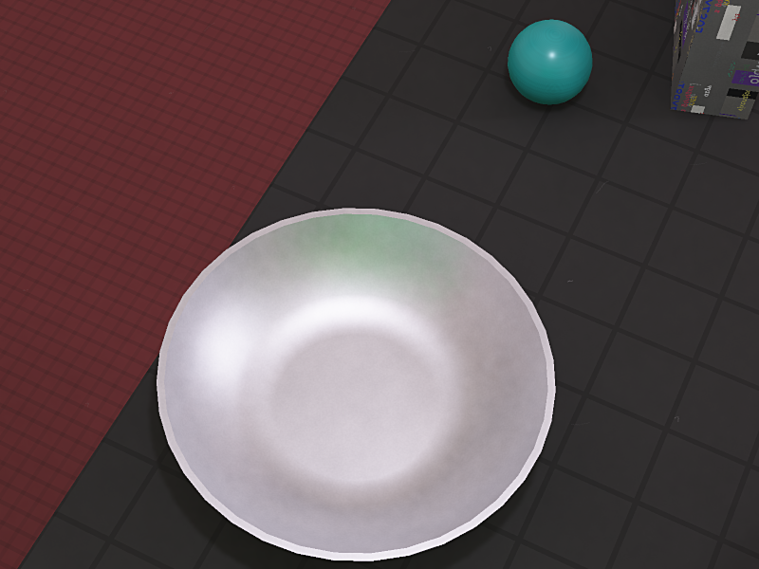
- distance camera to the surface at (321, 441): 562 mm
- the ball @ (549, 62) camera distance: 631 mm
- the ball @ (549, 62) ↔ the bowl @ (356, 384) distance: 178 mm
